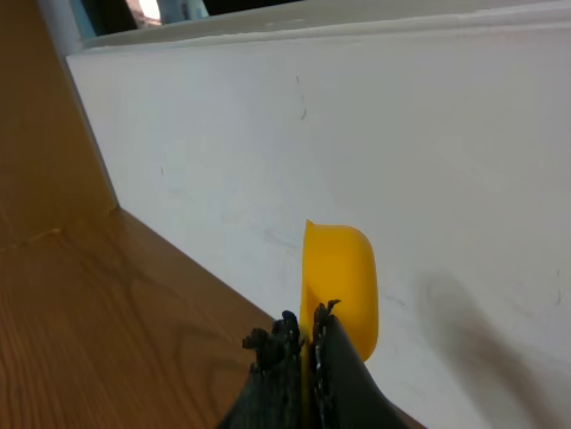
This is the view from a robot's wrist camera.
is the surface at 209,125 more distant from the lens than the surface at 564,80
Answer yes or no.
yes
is the surface at 469,125 more distant from the lens than the surface at 208,219
Answer yes or no.
no
is the surface at 154,196 more distant from the lens than the surface at 494,39
Answer yes or no.
yes
How far does the camera sit from the surface at 231,398 in cm? A rough figure will do. Spell it out.
forty-three centimetres
